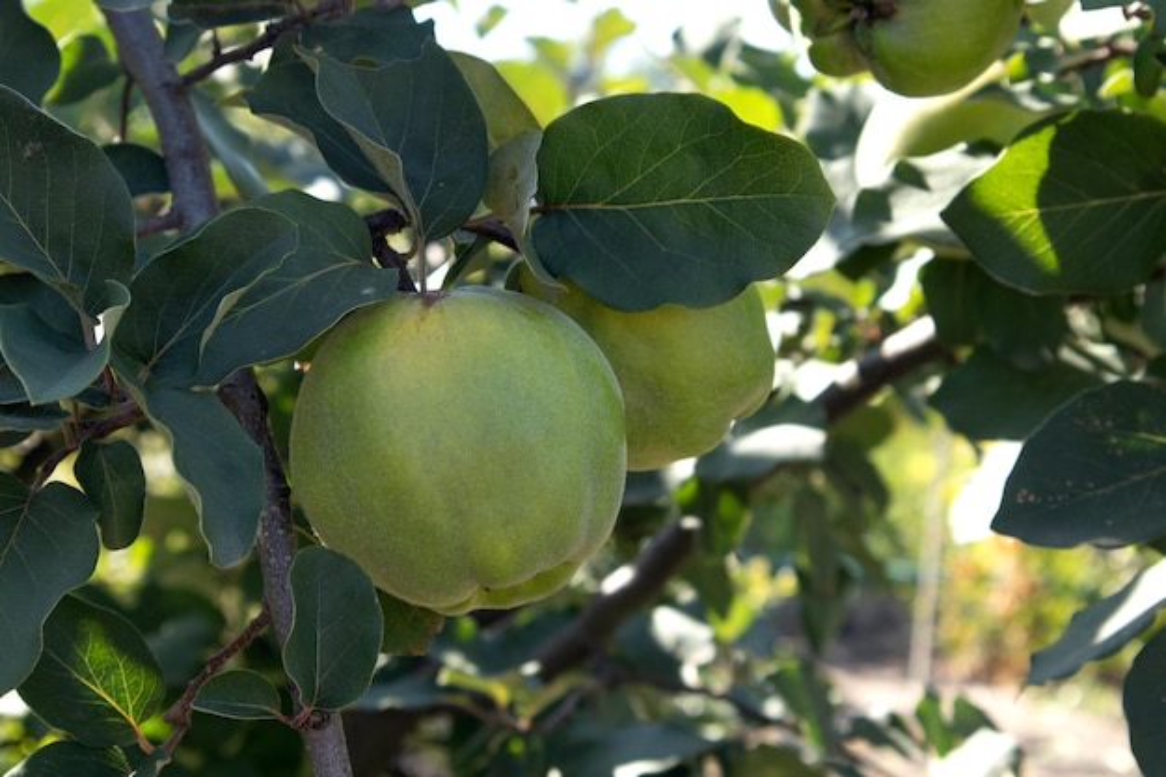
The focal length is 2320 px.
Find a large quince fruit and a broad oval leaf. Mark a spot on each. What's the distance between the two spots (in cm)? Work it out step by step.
Large quince fruit: at (459, 448), depth: about 58.8 cm
Broad oval leaf: at (673, 202), depth: about 66.0 cm
Difference in the image plane: about 8.9 cm
Depth difference = 66.0 - 58.8 = 7.2 cm
Distance = sqrt(difference in the image plane^2 + depth difference^2) = sqrt(8.9^2 + 7.2^2) = 11.4 cm
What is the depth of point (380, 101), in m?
0.637
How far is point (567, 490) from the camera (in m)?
0.600
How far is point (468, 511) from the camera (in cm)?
59.1
